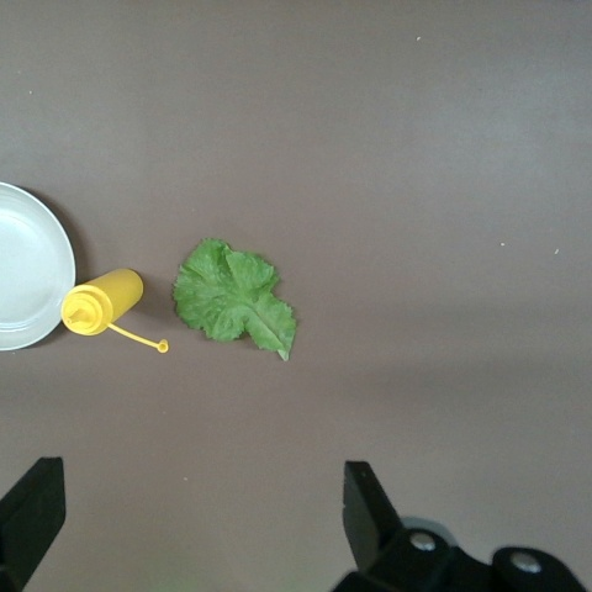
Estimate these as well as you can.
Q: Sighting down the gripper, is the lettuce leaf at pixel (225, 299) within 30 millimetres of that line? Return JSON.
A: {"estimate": true}
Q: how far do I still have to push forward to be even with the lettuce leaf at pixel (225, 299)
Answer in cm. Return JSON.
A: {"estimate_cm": 40.3}
